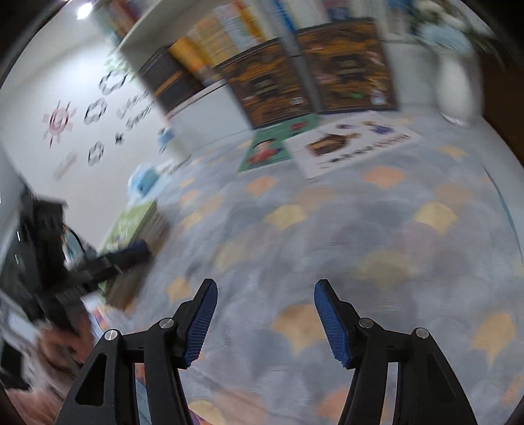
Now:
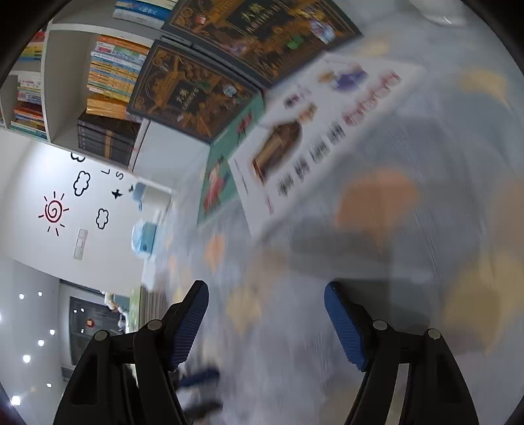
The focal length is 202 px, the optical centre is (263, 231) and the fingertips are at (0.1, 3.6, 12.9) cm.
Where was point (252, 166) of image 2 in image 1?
[308, 147]
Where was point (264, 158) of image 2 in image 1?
[320, 146]
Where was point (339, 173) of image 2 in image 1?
[367, 163]
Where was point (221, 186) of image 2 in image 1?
[272, 153]
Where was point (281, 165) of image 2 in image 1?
[331, 152]
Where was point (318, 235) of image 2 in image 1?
[353, 182]
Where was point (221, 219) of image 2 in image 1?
[273, 169]
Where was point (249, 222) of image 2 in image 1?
[304, 172]
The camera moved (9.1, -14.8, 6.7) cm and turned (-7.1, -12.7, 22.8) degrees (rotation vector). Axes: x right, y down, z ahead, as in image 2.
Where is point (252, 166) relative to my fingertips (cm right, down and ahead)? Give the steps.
Same point in image 1: (308, 147)
Lens distortion: too large to triangulate
Estimated depth ≈ 23.7 cm
Right of the camera ≈ -1.5 cm
Down from the camera ≈ -7.9 cm
Offset = (right, down, depth) - fingertips = (-1.5, -7.9, 23.7) - (0.1, 3.6, 12.9) = (-1.6, -11.5, 10.8) cm
Between the fingers? no
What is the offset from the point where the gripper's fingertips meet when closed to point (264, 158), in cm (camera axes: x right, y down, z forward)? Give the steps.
Same point in image 1: (320, 146)
Lens distortion: too large to triangulate
Estimated depth ≈ 22.0 cm
Right of the camera ≈ 0.0 cm
Down from the camera ≈ -8.3 cm
Offset = (right, down, depth) - fingertips = (0.0, -8.3, 22.0) - (0.1, 3.6, 12.9) = (-0.1, -11.9, 9.1) cm
Between the fingers? no
